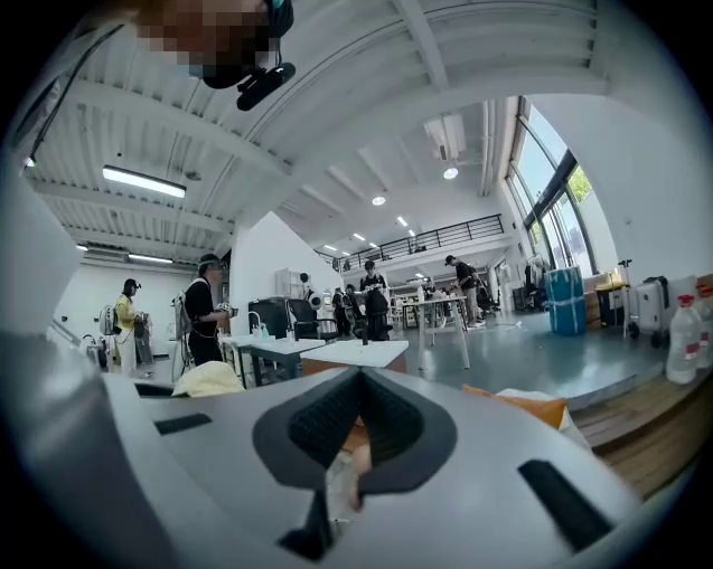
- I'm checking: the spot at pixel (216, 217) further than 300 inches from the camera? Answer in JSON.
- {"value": false}
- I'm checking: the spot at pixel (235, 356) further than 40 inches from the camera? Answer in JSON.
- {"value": true}
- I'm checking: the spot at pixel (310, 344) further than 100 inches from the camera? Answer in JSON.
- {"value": false}
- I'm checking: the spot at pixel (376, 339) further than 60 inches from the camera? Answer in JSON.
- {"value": true}
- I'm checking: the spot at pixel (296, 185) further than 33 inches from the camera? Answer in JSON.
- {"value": true}
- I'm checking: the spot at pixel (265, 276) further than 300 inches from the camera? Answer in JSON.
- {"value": false}
